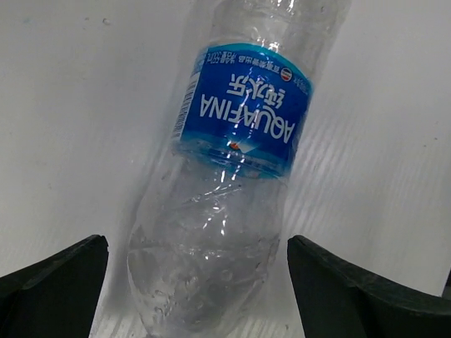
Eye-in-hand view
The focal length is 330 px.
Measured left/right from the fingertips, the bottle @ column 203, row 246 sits 0.1 inches right.
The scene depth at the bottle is 5.8 inches.
